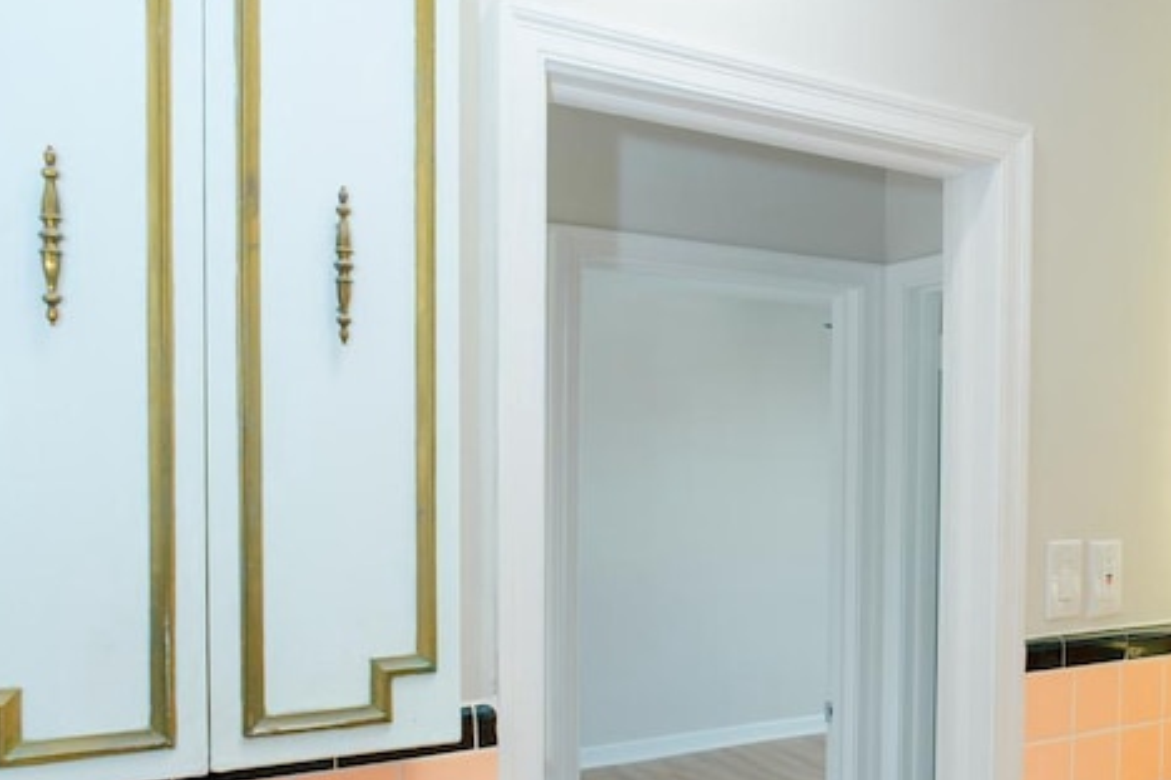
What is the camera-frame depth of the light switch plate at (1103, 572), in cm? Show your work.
Edges: (1105, 539), (1104, 615)
Physical span across the line of sight ≈ 13.0 cm
Apparent span = sqrt((1105 - 1104)^2 + (615 - 539)^2) = 76 px
Focal length ≈ 1060 px
Distance from the camera = focal length * physical span / apparent span = 1060 * 13.0 / 76 = 181.3 cm
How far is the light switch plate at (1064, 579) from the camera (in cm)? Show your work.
Edges: (1064, 539), (1064, 619)
Physical span across the line of sight ≈ 13.4 cm
Apparent span = 619 - 539 = 80 px
Distance from the camera = focal length * physical span / apparent span = 1060 * 13.4 / 80 = 177.6 cm
